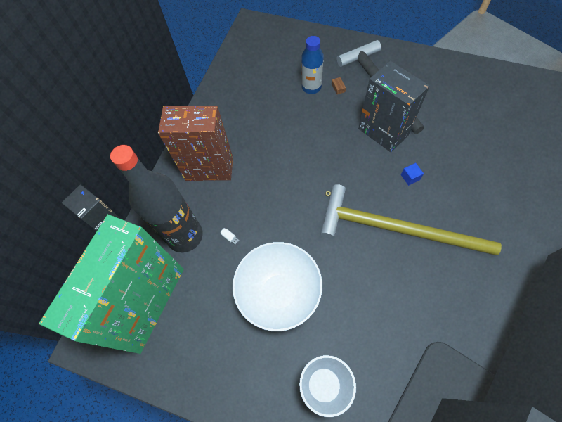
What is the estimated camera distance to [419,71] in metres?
0.932

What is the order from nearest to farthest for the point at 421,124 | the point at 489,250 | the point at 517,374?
the point at 517,374
the point at 489,250
the point at 421,124

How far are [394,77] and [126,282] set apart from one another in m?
0.591

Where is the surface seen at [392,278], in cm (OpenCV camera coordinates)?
(21.1, 12.9, 72.5)

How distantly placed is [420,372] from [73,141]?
3.128 feet

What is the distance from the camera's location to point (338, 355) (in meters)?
0.673

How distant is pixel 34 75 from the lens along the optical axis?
2.694 feet

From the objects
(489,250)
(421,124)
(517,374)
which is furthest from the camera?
(421,124)

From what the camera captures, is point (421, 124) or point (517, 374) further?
point (421, 124)

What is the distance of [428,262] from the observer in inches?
28.91

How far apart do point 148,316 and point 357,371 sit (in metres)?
0.377

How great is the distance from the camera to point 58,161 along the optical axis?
95.4 centimetres

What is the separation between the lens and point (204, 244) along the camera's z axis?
2.535 feet

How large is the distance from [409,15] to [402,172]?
74.21 inches

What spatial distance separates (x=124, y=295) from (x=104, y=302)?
0.046 meters

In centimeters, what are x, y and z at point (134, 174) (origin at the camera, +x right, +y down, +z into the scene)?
(-20.4, -5.1, 53.2)

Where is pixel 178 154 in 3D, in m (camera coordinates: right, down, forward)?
(-0.199, -0.110, 0.740)

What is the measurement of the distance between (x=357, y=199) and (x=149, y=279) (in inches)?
17.06

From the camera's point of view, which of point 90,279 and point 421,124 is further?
point 421,124

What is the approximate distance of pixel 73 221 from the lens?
1.066 metres

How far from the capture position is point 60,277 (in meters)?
1.081

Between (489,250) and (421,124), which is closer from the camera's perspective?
(489,250)

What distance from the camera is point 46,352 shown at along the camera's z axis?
5.134 ft
